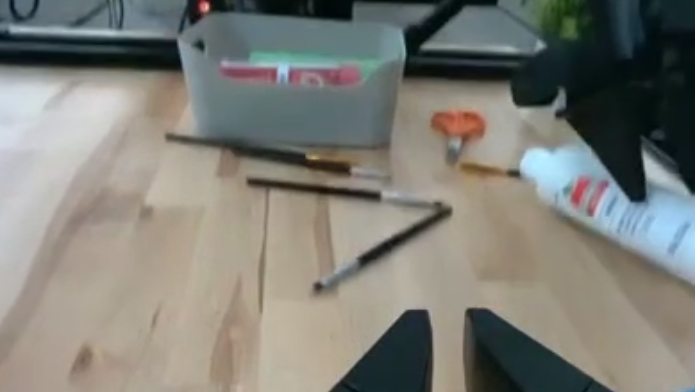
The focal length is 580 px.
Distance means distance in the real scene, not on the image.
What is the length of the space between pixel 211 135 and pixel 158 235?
0.158 metres

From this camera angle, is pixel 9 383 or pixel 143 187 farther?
pixel 143 187

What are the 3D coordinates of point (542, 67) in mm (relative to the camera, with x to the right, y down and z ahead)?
(126, -83, 368)

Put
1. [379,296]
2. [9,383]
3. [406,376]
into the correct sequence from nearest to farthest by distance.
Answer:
[406,376] → [9,383] → [379,296]

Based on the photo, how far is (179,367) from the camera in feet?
0.901

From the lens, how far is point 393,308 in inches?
12.38

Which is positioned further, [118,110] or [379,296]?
[118,110]

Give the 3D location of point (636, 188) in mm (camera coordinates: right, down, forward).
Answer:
(181, -5, 347)

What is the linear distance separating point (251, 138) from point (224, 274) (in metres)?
0.194

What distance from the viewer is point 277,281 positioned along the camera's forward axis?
1.097 ft

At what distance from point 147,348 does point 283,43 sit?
0.394 m

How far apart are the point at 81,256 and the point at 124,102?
259 millimetres

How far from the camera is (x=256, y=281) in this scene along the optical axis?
1.096ft

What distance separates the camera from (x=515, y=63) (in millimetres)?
685

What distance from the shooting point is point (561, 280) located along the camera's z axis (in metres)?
0.340

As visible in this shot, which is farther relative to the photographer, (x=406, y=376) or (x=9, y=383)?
(x=9, y=383)

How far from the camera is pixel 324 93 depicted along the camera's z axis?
0.481 meters

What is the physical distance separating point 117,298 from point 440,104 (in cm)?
38.7

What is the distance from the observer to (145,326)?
11.75 inches

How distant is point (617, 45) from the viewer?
13.23 inches

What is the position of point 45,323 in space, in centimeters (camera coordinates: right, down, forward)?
(-15.1, 6.4, 30.0)

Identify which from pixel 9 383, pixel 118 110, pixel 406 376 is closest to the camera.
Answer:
pixel 406 376

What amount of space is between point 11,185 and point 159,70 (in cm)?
27.2
